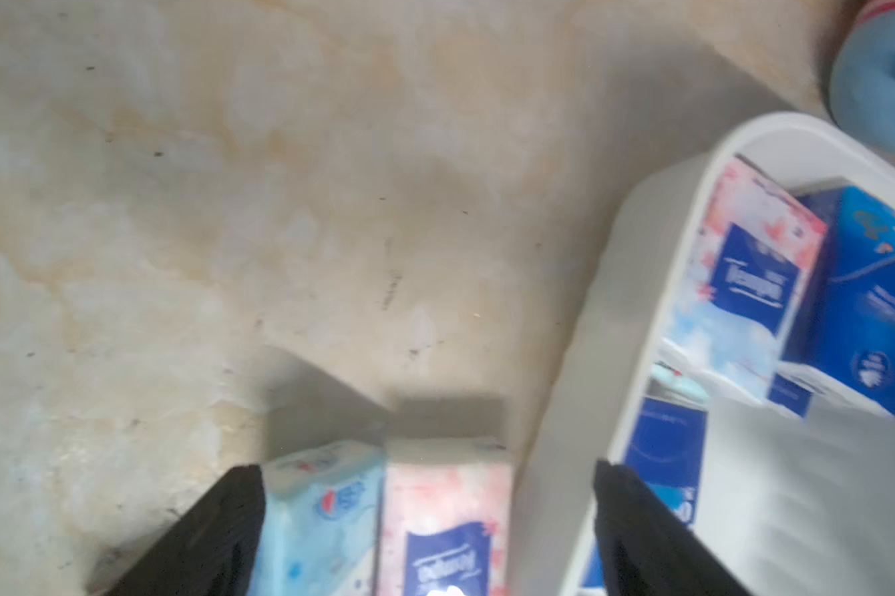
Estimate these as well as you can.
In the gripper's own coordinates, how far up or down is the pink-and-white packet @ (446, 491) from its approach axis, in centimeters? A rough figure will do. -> It's 7 cm down in the gripper's frame.
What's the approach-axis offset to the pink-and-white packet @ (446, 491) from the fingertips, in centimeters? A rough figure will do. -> Approx. 5 cm.
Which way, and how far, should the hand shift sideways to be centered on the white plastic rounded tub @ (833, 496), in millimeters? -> My estimate is 172 mm to the right.
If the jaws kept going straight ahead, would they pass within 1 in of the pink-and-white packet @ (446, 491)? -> no
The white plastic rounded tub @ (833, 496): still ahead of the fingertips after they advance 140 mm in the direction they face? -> no
